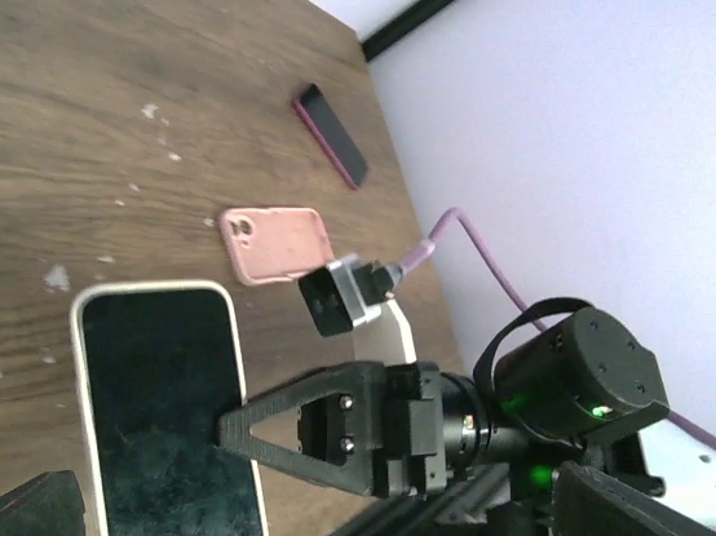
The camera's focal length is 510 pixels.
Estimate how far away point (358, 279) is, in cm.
28.0
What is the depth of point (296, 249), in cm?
55.7
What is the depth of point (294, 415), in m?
0.480
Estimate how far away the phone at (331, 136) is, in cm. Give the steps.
Actual size: about 14.4 cm
Edge pixels: (302, 91), (362, 182)
Size in the image = sqrt((362 - 302)^2 + (182 - 91)^2) = 109 px
Depth = focal length * actual size / size in the image = 510 * 14.4 / 109 = 67.4 cm
